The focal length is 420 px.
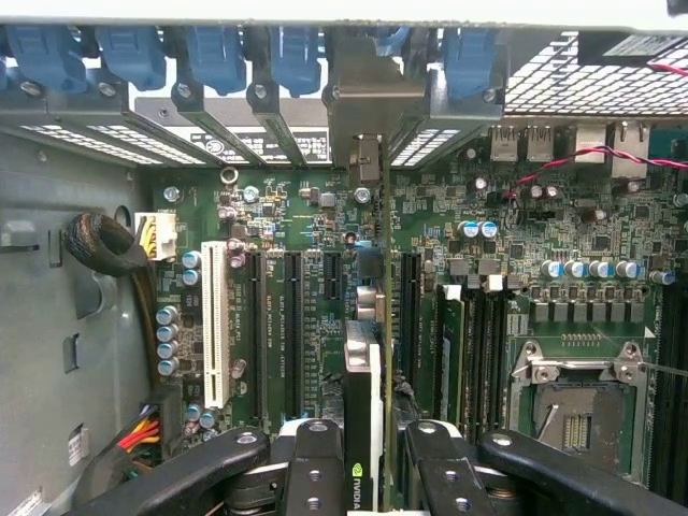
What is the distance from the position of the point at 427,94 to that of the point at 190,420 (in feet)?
0.657

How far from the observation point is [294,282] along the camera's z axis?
22.1cm

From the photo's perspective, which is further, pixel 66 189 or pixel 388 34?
pixel 66 189

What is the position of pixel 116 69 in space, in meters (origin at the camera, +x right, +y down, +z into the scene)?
(-0.055, -0.047, 0.102)

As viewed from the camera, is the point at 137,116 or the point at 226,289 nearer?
the point at 137,116

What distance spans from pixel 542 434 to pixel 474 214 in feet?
0.416

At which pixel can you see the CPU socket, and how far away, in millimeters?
(575, 403), 232 millimeters

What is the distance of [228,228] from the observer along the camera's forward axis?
22.4 centimetres

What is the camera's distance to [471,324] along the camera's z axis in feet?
0.739

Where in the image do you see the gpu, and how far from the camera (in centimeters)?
[364, 403], 12.5 centimeters

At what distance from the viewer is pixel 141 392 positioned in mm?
224

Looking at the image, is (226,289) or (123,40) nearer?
(123,40)

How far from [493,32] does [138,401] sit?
22.8 cm

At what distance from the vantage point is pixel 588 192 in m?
0.223

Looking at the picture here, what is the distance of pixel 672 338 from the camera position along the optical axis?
23.0 centimetres

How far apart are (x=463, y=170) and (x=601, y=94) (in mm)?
74

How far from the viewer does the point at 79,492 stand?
0.167 meters

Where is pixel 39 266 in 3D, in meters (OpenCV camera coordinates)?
(-0.109, 0.001, 0.150)

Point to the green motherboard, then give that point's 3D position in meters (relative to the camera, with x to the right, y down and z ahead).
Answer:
(291, 215), at (-0.027, -0.025, 0.224)

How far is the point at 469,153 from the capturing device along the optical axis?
21.4 cm
